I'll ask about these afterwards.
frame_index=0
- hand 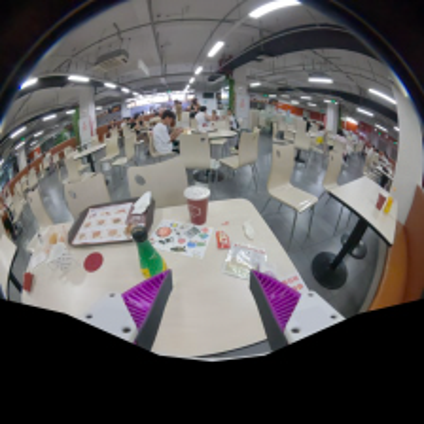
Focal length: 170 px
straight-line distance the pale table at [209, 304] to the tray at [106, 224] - 53 cm
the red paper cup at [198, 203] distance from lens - 56 cm
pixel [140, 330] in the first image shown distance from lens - 6 cm
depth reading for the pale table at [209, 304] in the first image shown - 37 cm
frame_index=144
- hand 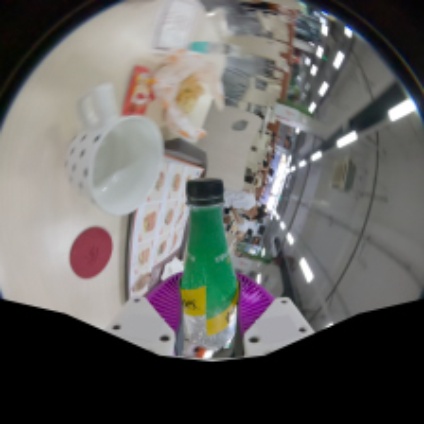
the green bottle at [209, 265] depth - 10 cm
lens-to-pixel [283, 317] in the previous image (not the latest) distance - 7 cm
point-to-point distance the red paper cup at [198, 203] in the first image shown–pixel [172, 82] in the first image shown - 796 cm
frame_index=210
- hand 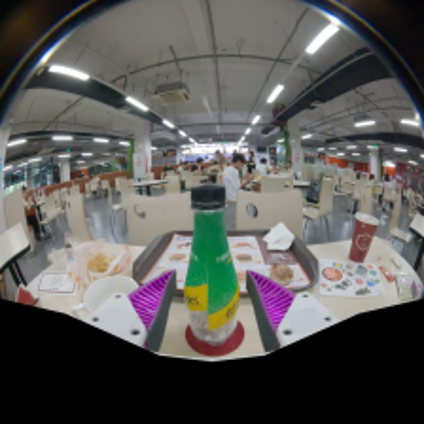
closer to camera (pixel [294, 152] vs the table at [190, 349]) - The table at [190, 349]
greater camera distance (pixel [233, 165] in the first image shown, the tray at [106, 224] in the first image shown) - Pixel [233, 165] in the first image shown
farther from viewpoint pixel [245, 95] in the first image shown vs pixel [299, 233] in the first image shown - Pixel [245, 95] in the first image shown
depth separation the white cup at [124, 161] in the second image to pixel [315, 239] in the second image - 444 cm
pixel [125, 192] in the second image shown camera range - 15 cm
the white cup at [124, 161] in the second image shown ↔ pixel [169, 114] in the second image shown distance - 10 cm
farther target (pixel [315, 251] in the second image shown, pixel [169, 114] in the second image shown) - Pixel [315, 251] in the second image shown
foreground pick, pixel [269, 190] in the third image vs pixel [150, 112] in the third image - Pixel [269, 190] in the third image
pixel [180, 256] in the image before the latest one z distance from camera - 56 cm
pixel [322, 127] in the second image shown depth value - 482 cm
